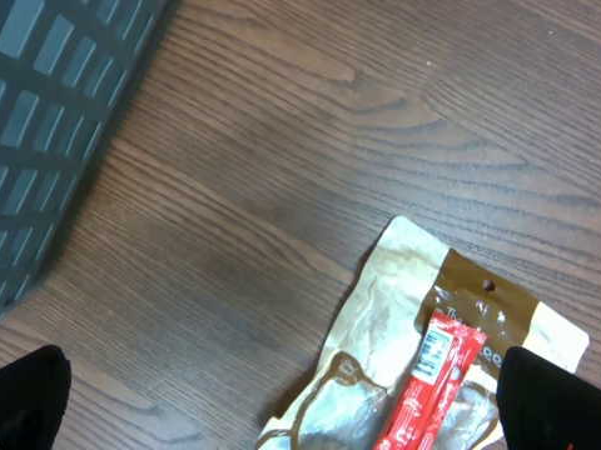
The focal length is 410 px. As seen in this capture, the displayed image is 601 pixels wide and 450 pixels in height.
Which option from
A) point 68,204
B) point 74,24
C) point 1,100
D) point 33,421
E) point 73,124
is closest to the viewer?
point 33,421

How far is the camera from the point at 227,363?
11.60 inches

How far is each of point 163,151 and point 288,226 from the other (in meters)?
0.107

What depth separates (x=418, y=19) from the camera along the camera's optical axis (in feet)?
0.939

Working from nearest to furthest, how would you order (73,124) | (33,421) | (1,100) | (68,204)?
1. (33,421)
2. (1,100)
3. (73,124)
4. (68,204)

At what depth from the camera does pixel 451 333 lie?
25.5 cm

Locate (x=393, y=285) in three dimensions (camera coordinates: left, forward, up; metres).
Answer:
(-0.062, 0.279, -0.041)

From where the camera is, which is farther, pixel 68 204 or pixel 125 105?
pixel 125 105

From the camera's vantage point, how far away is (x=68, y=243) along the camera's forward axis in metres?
0.296

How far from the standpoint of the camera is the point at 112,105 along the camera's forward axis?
25.5cm

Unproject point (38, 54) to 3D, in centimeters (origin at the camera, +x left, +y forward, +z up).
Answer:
(11.0, 16.4, 7.2)

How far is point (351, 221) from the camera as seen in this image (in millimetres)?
290

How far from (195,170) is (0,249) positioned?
13.1cm

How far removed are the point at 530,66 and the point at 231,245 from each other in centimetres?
24.1

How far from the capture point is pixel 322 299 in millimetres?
291

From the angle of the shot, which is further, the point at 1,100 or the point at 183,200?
the point at 183,200

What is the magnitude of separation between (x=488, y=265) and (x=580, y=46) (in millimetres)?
160

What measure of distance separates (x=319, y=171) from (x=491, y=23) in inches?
6.11

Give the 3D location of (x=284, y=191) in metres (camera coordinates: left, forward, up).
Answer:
(0.012, 0.291, 0.024)

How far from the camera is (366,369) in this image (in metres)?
0.275

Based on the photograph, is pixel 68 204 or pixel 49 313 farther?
pixel 49 313

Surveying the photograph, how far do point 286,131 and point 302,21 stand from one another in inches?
3.11

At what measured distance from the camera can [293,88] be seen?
0.289 meters
